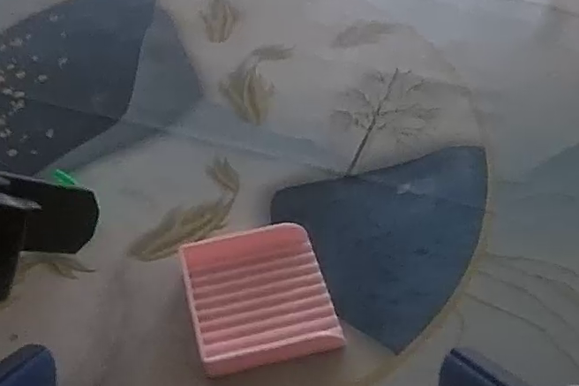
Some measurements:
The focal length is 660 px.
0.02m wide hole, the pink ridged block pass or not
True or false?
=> false
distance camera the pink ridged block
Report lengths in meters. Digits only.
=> 0.194
